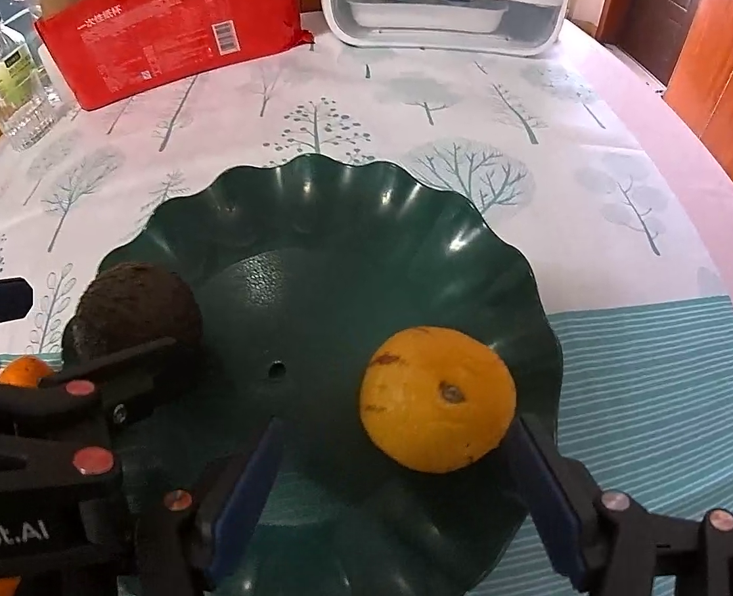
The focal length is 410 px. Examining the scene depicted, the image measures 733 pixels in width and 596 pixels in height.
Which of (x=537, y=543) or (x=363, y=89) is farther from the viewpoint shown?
(x=363, y=89)

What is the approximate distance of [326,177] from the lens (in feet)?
0.719

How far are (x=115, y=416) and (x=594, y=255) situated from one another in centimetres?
23.9

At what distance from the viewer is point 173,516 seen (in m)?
0.068

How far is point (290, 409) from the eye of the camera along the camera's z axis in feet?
0.540

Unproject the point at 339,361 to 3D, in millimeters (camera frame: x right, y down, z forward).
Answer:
(-12, 28, 175)

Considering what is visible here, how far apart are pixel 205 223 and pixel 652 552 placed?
0.238 meters

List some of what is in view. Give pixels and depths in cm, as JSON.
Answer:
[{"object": "dark green scalloped dish", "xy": [394, 230], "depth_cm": 20.6}, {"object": "yellow orange", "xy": [437, 397], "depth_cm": 11.9}]

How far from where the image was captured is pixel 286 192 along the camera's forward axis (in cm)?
22.1

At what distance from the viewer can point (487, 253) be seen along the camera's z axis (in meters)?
0.183

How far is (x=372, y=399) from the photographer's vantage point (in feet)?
0.425

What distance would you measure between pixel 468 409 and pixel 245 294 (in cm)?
12.7

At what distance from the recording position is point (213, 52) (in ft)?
1.146

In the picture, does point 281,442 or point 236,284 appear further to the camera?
point 236,284

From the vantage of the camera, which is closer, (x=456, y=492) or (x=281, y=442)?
(x=281, y=442)

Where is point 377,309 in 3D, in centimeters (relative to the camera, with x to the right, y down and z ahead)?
(0.5, 0.5, 18.6)

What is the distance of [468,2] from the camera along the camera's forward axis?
308 mm

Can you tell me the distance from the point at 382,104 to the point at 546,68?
0.649ft
